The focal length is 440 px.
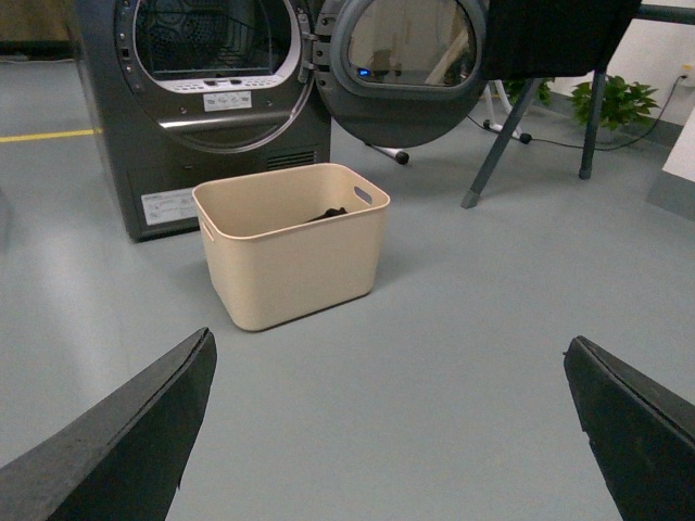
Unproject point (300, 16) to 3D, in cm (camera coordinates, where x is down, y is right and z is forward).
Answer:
(-62.8, -11.7, 107.9)

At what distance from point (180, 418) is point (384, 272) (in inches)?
41.38

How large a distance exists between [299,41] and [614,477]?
1207 mm

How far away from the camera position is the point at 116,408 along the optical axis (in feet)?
0.237

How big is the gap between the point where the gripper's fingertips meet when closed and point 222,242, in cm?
74.6

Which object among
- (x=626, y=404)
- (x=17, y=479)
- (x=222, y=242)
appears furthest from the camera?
(x=222, y=242)

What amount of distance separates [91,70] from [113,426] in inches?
43.41

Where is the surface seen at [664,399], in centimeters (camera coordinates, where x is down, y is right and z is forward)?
(2.4, 5.7, 7.7)

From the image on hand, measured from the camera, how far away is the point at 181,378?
0.272 feet

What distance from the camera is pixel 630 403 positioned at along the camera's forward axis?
0.080m

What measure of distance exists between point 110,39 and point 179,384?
3.568 feet

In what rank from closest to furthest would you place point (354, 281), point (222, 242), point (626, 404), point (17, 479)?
1. point (17, 479)
2. point (626, 404)
3. point (222, 242)
4. point (354, 281)

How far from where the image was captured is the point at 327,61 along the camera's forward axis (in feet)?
3.603

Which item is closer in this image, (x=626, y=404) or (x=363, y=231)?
(x=626, y=404)

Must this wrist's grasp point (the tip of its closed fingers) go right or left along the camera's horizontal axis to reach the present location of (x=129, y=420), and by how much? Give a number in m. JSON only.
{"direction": "left", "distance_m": 0.045}

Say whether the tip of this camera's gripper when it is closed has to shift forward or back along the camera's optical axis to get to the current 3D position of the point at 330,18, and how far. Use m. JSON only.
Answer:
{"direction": "forward", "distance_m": 0.969}

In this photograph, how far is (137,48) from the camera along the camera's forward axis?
1062 millimetres

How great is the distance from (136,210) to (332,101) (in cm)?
58.0

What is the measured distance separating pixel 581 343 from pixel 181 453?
3.50 inches

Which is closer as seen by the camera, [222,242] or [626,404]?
[626,404]

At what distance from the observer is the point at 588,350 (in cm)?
9.4

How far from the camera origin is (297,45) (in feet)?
3.645

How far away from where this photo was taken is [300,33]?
1093 mm

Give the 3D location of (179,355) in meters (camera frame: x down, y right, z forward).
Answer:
(0.018, -0.034, 0.088)

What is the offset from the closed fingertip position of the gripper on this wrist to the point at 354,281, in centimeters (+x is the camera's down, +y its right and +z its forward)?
(1.4, 0.7, 87.2)

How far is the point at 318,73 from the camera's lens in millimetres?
1113
